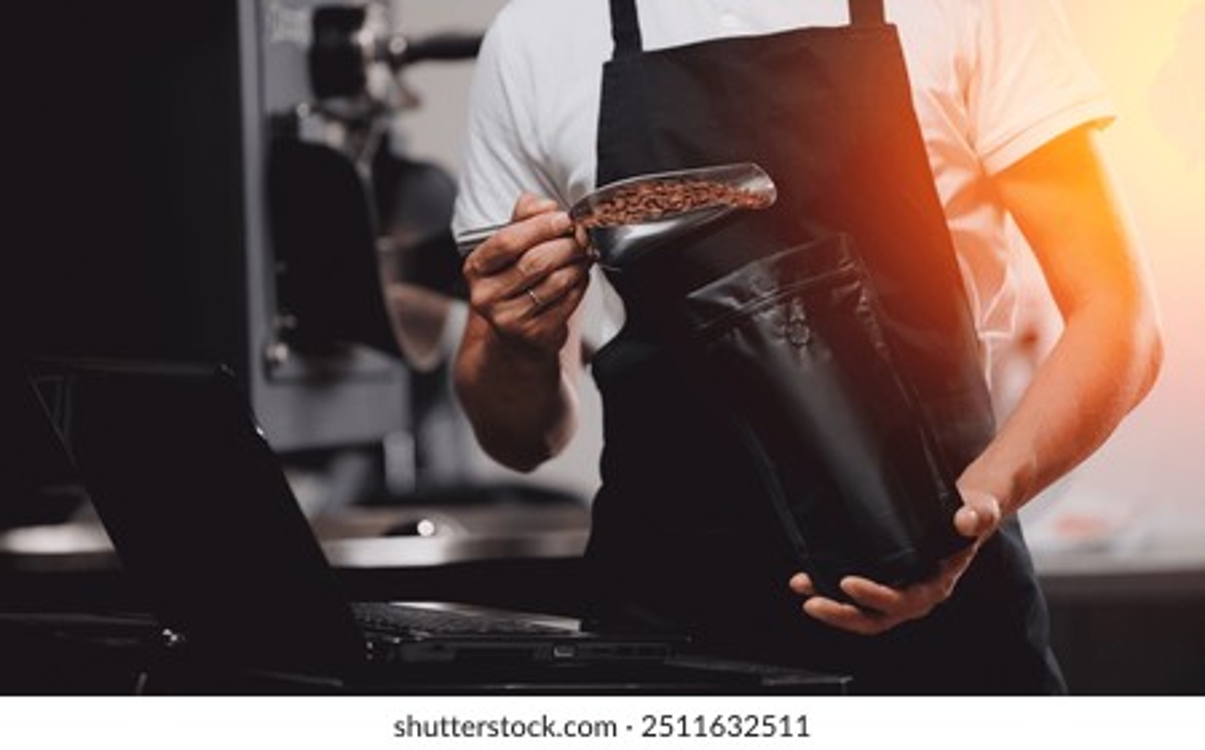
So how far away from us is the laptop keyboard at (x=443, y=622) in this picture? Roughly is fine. About 2.2 m.
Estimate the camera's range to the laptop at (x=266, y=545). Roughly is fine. About 2.1 m.
